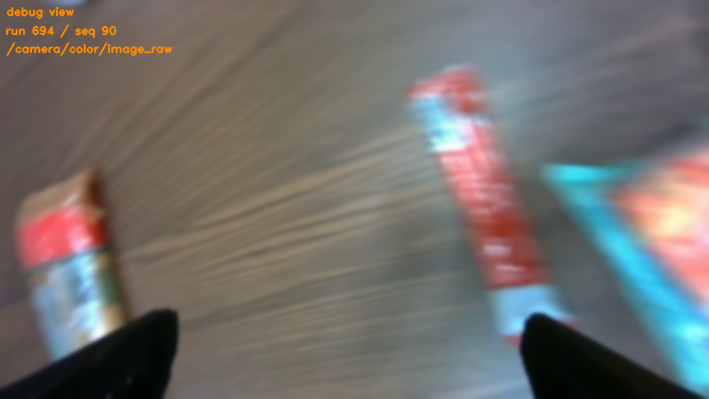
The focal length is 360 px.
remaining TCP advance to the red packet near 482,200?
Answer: ~11.5 cm
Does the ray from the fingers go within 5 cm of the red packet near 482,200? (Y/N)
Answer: N
